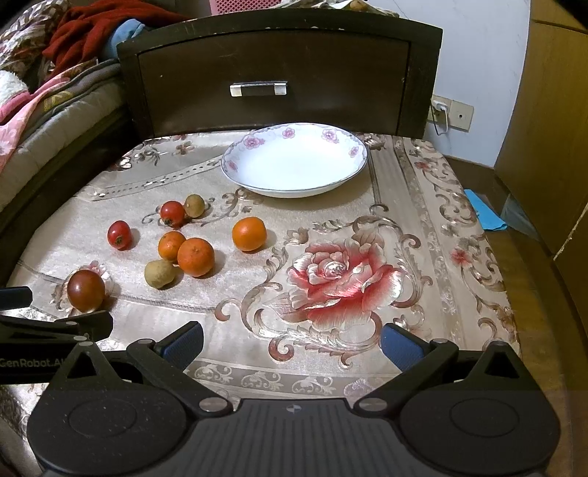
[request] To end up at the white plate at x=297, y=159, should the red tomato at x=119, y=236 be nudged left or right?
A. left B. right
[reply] B
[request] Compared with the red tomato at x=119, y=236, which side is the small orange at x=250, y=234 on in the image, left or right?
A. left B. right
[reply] B
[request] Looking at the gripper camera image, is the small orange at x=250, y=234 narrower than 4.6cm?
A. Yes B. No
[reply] A
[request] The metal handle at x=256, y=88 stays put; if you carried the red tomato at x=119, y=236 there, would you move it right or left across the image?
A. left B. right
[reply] B
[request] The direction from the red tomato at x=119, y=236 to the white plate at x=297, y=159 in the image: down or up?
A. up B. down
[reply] A
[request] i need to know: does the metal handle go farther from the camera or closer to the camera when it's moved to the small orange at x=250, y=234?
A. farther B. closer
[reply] B
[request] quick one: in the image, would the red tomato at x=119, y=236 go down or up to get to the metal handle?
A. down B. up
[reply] B
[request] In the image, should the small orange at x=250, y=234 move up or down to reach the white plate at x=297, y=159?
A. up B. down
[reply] A
